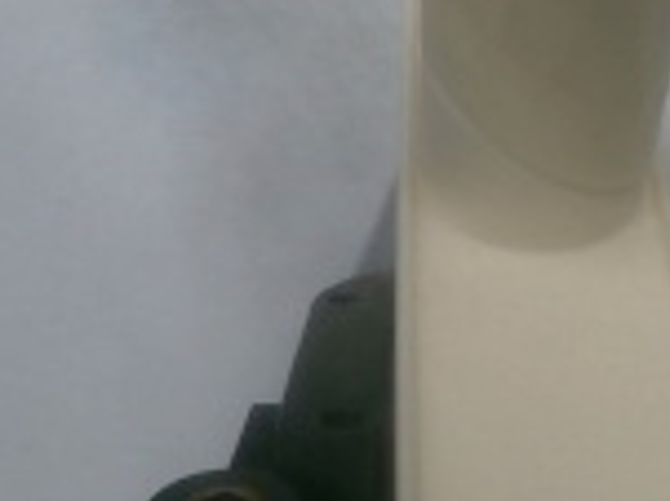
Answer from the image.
(1) the depth at the spot at 42,254?
Solution: Approx. 22.1 centimetres.
(2) the depth at the spot at 552,268?
Solution: Approx. 9.1 centimetres.
(3) the depth at the spot at 237,321?
Solution: Approx. 20.1 centimetres.
(4) the depth at the spot at 516,348?
Solution: Approx. 8.5 centimetres.
(5) the depth at the spot at 361,121?
Solution: Approx. 22.2 centimetres.
(6) the depth at the spot at 632,401?
Solution: Approx. 8.1 centimetres.
(7) the depth at the spot at 19,197?
Solution: Approx. 23.1 centimetres.
